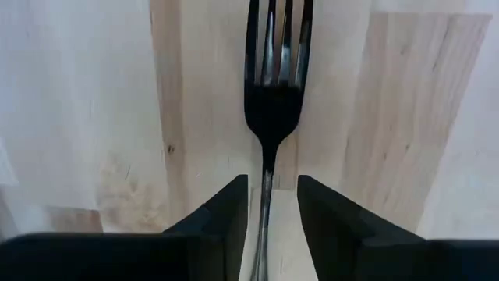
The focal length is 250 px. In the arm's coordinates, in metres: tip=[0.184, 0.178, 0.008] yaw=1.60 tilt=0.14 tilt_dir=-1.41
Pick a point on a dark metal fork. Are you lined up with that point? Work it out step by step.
Dark metal fork: at (272, 109)
Going straight down, the gripper lands at: (276, 172)
Error right in the image: about -0.003 m
Error up in the image: about 0.031 m
Image right, in the arm's axes = (cos(yaw), sin(yaw)) = (cos(1.60), sin(1.60)) = (-0.029, 1.000)
Image up, in the arm's axes = (-sin(yaw), cos(yaw)) = (-1.000, -0.029)
Move = error right * image right + error up * image up = -0.003 * (-0.029, 1.000) + 0.031 * (-1.000, -0.029) = (-0.031, -0.004) m
New position = tip + move = (0.184, 0.178) + (-0.031, -0.004) = (0.153, 0.174) m
Distance to move = sqrt((-0.031)^2 + (-0.004)^2) = 0.031 m
Lined up (within 0.02 m)? 0.031 >= 0.02, so no
